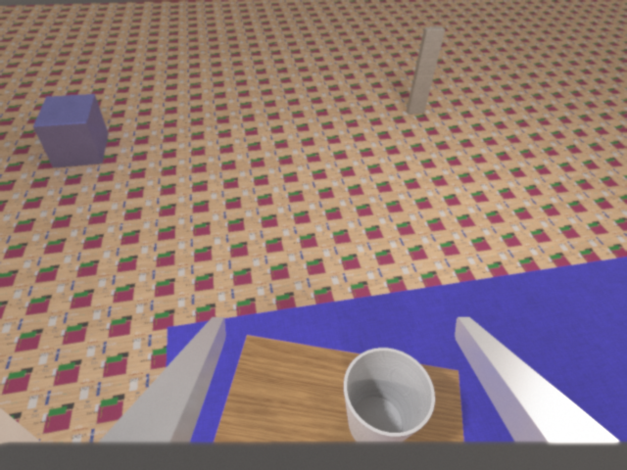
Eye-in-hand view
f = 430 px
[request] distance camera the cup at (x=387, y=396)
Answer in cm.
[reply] 50 centimeters
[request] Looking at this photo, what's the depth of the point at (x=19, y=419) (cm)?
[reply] 137 centimeters
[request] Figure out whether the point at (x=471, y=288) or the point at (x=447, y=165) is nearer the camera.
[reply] The point at (x=471, y=288)
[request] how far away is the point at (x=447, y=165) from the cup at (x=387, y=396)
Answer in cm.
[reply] 213 centimeters
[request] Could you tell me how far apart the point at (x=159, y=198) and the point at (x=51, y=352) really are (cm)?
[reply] 87 centimeters
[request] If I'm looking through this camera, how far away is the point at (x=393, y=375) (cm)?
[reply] 48 centimeters
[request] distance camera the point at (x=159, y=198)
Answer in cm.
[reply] 214 centimeters
